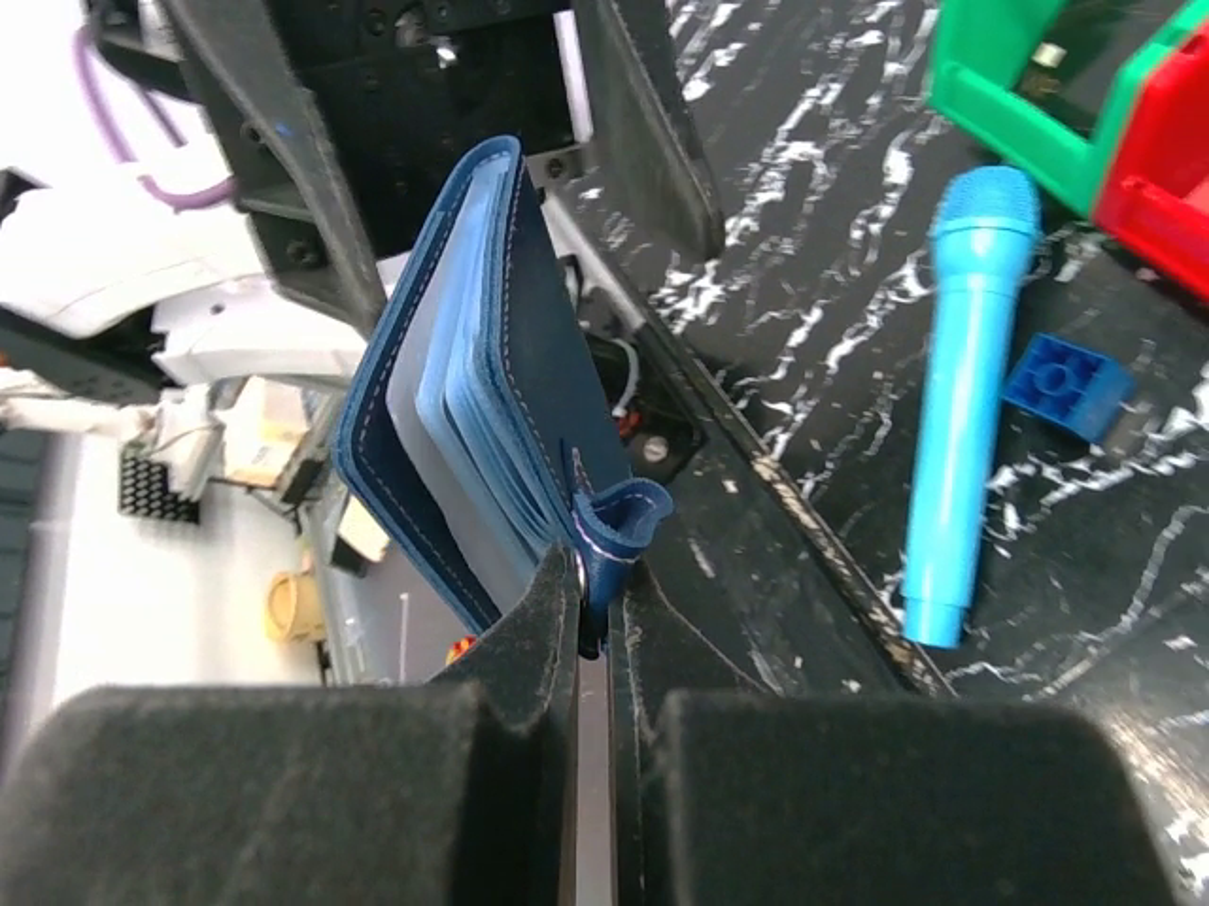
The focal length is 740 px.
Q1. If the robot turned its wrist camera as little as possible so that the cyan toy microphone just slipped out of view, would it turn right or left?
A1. left

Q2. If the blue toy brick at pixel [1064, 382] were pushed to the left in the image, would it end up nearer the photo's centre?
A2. yes

